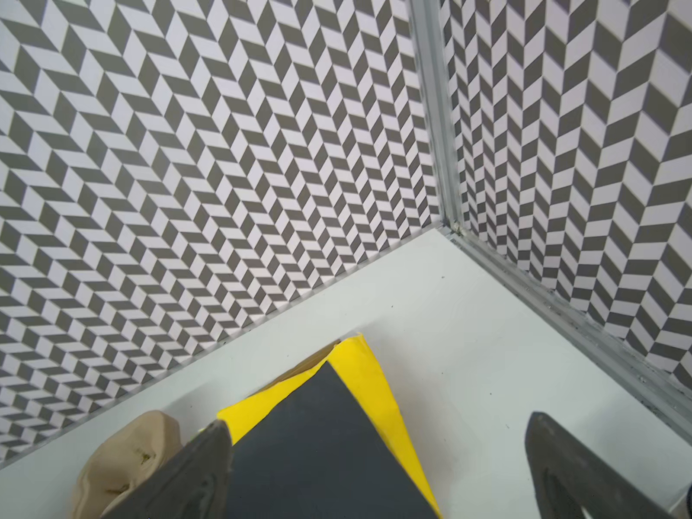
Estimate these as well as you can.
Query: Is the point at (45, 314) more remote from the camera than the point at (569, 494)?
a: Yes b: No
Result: a: Yes
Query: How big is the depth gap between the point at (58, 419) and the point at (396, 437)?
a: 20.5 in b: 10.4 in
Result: b: 10.4 in
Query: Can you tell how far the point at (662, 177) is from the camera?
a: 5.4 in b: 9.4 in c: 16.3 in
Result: b: 9.4 in
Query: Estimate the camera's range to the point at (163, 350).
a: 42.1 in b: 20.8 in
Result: b: 20.8 in
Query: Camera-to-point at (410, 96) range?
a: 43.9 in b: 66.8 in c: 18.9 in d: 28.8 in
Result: c: 18.9 in
